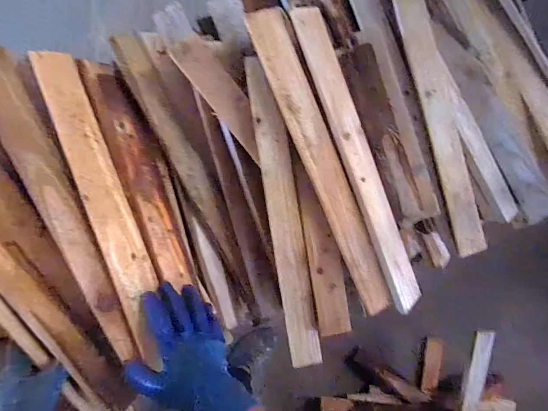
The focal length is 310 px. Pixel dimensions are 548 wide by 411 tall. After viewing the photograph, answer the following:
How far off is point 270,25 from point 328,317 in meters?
0.449

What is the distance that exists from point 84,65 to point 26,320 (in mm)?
384

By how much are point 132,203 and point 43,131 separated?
157 millimetres

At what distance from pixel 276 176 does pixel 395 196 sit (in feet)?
0.656

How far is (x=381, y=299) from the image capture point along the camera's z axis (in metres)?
0.500

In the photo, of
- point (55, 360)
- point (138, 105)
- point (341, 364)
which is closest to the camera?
point (55, 360)

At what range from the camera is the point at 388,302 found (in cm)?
50.0

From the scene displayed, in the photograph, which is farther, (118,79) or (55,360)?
(118,79)

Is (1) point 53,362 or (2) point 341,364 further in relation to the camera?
(2) point 341,364

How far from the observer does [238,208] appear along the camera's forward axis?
21.94 inches

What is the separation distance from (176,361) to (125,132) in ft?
1.143

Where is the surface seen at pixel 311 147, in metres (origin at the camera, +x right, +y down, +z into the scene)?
(0.057, -0.087, 0.465)

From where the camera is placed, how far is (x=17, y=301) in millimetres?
459

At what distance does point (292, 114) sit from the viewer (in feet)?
1.497

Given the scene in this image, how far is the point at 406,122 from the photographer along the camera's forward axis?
513 mm

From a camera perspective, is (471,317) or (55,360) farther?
(471,317)

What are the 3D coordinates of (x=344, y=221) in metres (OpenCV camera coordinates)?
(0.113, 0.025, 0.486)

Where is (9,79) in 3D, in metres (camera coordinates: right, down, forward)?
(-0.367, -0.177, 0.476)

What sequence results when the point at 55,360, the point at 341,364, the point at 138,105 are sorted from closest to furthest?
the point at 55,360 → the point at 138,105 → the point at 341,364

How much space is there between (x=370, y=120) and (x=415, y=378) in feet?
2.724

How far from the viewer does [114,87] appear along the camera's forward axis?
0.534 metres

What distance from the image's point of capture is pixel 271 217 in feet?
1.625

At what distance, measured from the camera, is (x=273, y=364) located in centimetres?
90.4
